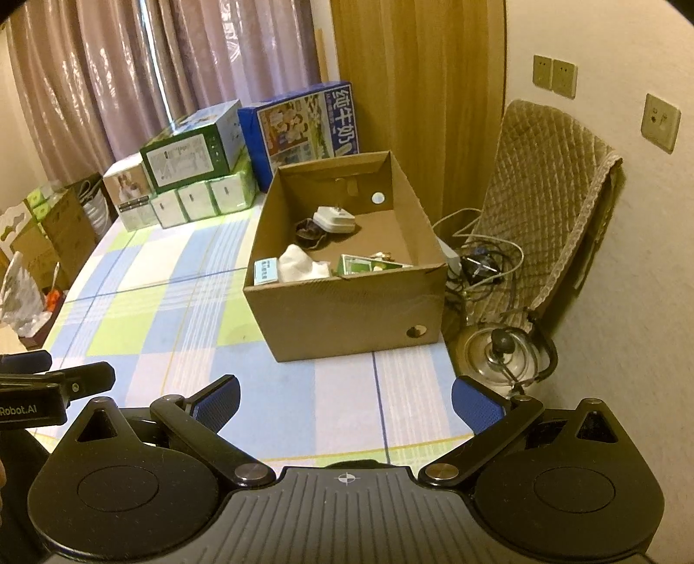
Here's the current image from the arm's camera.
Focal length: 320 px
Q: Quick one: depth of the checked tablecloth at (165, 304)?
A: about 52.8 centimetres
Q: Estimate the distance between the camera and the kettle at (503, 356).
A: about 53.0 centimetres
Q: Which would the camera see as farther away: the blue milk carton case at (304, 126) or the pale blue packet at (266, 271)?
A: the blue milk carton case
Q: how far away is the open cardboard box at (347, 308) from the camera in this shot
A: about 34.9 centimetres
Q: How far does the quilted chair at (547, 208) lie from the point of view of this shot?
A: about 65.9 centimetres
Q: Say which is more distant from the camera: pixel (147, 209) or the white charger at (334, 219).
A: pixel (147, 209)
Q: In three-dimensional space, how far apart are the blue milk carton case at (304, 126) and the white charger at (334, 219)?
A: about 29.8 centimetres
